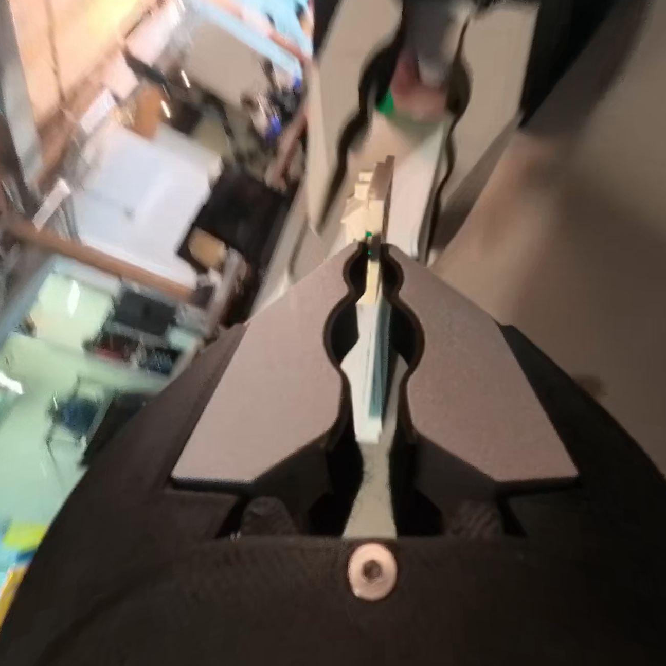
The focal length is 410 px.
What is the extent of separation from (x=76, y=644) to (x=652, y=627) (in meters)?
0.063

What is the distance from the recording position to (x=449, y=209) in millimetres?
146

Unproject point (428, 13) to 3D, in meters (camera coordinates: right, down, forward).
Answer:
(0.041, -0.137, 0.160)

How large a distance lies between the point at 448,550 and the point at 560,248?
0.149 metres

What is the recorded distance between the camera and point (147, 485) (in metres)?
0.069

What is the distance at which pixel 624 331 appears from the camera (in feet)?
0.415

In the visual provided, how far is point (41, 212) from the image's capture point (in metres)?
4.962

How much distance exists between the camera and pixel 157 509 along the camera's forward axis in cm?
6.7

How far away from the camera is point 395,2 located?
5.64 inches

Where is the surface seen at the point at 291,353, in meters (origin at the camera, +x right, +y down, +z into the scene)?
(-0.008, 0.004, 0.090)

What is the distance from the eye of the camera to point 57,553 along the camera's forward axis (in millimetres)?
63

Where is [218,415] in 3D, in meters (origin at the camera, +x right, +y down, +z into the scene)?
(-0.020, 0.014, 0.079)

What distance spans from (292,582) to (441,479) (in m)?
0.029

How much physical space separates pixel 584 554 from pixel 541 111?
23.0 centimetres

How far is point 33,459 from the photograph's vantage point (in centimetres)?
562.8

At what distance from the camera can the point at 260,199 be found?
227.5 centimetres
